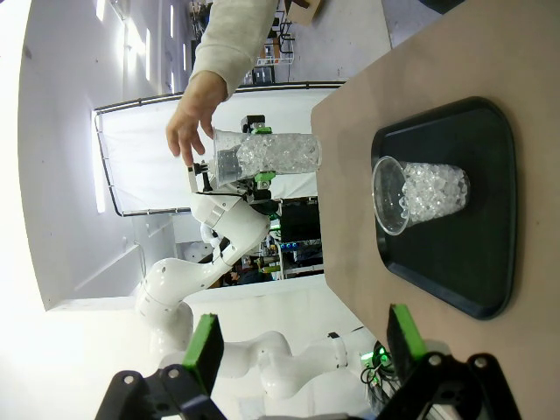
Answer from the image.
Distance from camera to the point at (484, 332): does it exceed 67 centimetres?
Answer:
no
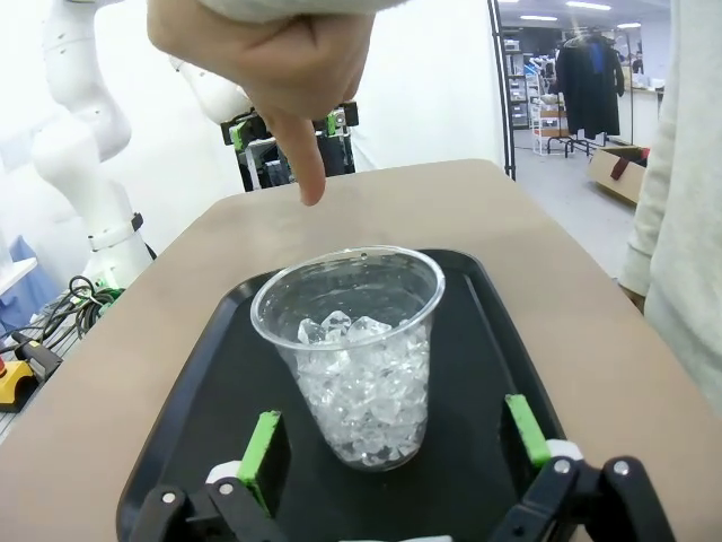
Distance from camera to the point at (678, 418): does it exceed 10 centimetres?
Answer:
yes
